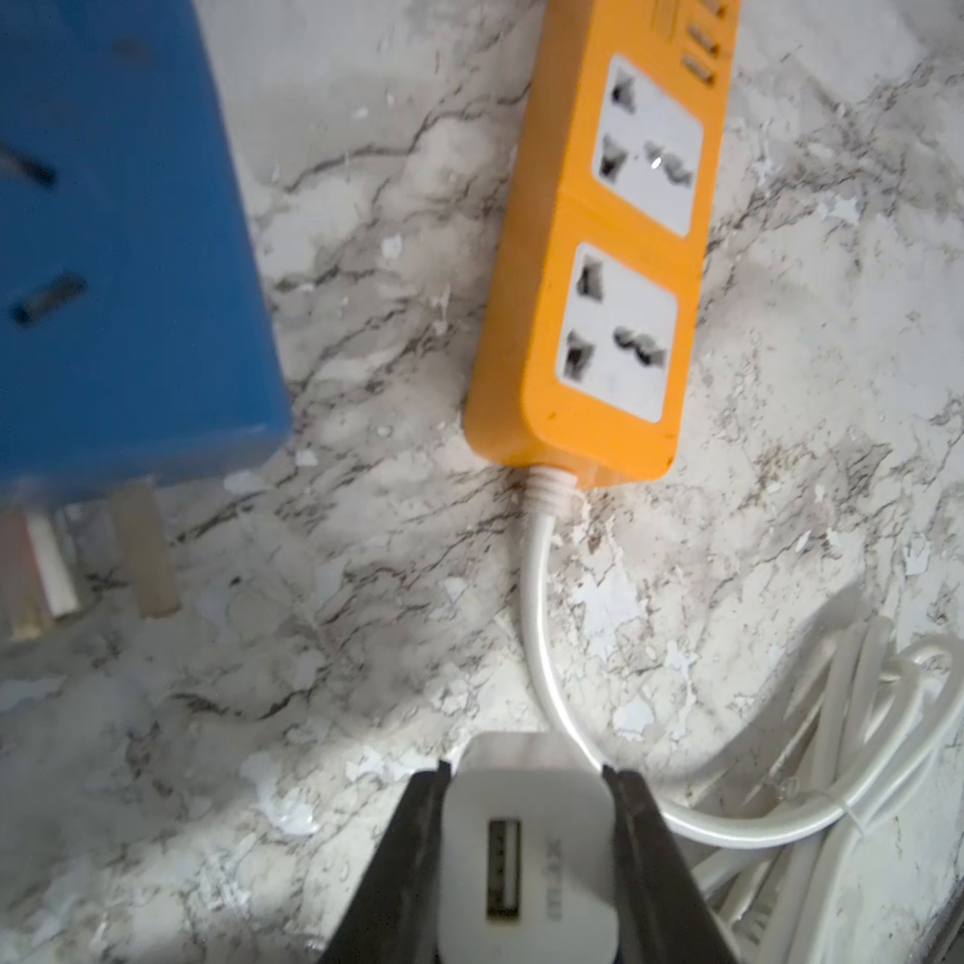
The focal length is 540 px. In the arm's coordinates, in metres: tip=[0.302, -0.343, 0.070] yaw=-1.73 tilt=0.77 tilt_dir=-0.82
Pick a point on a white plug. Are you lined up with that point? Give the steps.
White plug: pixel (528, 905)
Going straight down, the gripper lands at: (416, 723)
Error right in the picture: about -0.010 m (as if seen from straight overhead; perspective puts the point's pixel right of the landing spot)
Error up in the picture: about -0.005 m
Picture right, in the arm's axes = (cos(yaw), sin(yaw)) = (cos(-1.73), sin(-1.73)) = (-0.159, -0.987)
Picture up, in the arm's axes = (-sin(yaw), cos(yaw)) = (0.987, -0.159)
Move = error right * picture right + error up * picture up = -0.010 * (-0.159, -0.987) + (-0.005) * (0.987, -0.159) = (-0.003, 0.011) m
Goal = tip + move = (0.302, -0.343) + (-0.003, 0.011) = (0.299, -0.332) m
Length of the move = sqrt((-0.003)^2 + 0.011^2) = 0.011 m
Lined up (within 0.02 m)? 0.011 < 0.02, so yes
